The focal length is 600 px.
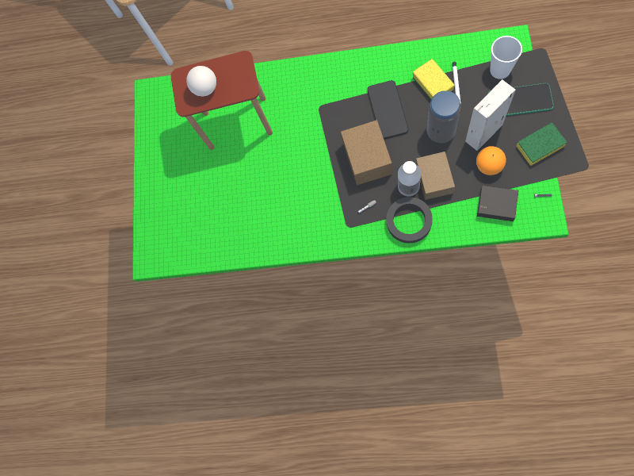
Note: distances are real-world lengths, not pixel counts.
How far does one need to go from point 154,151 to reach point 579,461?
68.72 inches

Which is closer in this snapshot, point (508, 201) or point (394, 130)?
point (508, 201)

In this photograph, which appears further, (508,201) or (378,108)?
(378,108)

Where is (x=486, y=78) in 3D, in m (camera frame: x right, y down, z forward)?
(0.434, -0.405, 1.527)

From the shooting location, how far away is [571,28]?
2499 millimetres

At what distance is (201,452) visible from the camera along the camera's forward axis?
7.391ft

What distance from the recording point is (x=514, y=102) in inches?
58.71

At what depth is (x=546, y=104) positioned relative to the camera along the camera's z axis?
58.24 inches

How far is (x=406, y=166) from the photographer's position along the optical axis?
1.36m

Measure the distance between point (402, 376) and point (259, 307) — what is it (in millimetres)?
612

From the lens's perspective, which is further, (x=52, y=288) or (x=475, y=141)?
(x=52, y=288)

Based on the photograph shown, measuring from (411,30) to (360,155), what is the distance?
1.39 m

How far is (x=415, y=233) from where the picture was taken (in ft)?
4.67

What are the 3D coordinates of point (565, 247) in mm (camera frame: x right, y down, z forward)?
(943, 35, 2271)

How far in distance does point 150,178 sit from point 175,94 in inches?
11.07

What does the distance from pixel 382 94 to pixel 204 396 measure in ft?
4.52

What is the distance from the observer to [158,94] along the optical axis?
164.6cm

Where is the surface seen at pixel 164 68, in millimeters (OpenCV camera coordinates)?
(-692, -767, 2714)

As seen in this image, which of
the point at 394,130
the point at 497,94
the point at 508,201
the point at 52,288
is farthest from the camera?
the point at 52,288

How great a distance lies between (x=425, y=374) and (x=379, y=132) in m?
1.11

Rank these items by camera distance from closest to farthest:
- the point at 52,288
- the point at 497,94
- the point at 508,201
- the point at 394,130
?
the point at 497,94 < the point at 508,201 < the point at 394,130 < the point at 52,288

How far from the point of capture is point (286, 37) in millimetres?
2671

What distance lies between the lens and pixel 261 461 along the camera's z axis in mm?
2216
